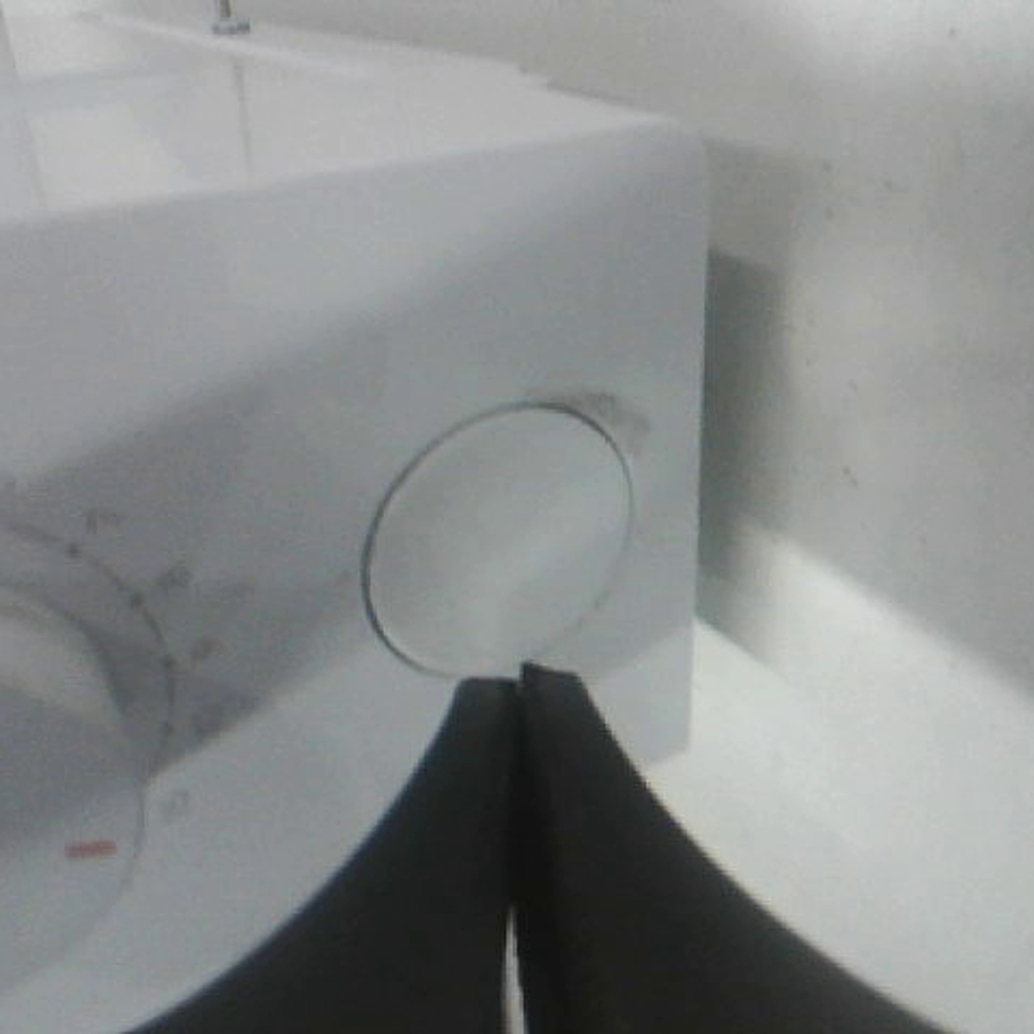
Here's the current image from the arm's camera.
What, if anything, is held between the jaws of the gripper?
Nothing is visibly held between the gripper's closed jaws.
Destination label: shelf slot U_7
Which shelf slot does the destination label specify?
Shelf slot U_7
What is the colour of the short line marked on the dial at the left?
Red
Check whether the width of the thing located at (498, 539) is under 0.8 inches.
No.
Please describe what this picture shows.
A dark gripper points towards the front of a pale, box-shaped appliance that has a large round feature and part of a marked dial, with a light wall beside it.
